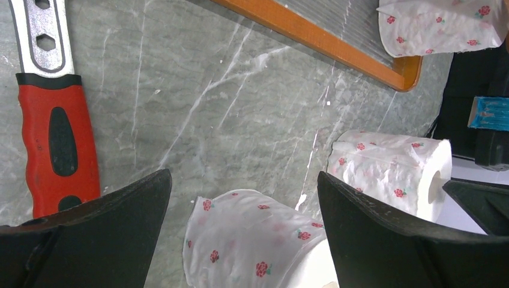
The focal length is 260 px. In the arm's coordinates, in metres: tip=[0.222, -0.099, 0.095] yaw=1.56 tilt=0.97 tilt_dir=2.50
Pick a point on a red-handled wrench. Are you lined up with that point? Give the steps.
Red-handled wrench: pixel (62, 170)
Going straight down, the gripper lands at: (178, 153)
Offset right in the picture ≈ -0.080 m
Offset up in the picture ≈ 0.000 m
Picture right, in the arm's axes = (cos(yaw), sin(yaw)) = (cos(1.56), sin(1.56)) = (0.011, 1.000)
Picture up, in the arm's axes = (-sin(yaw), cos(yaw)) = (-1.000, 0.011)
Move = offset right × picture right + offset up × picture up = -0.080 × (0.011, 1.000) + 0.000 × (-1.000, 0.011) = (-0.001, -0.080) m
New position = tip + move = (0.222, -0.099) + (-0.001, -0.080) = (0.221, -0.179) m
Distance to move = √((-0.001)² + (-0.080)²) = 0.080 m
Lined up (within 0.02 m)? 0.080 ≥ 0.02, so no
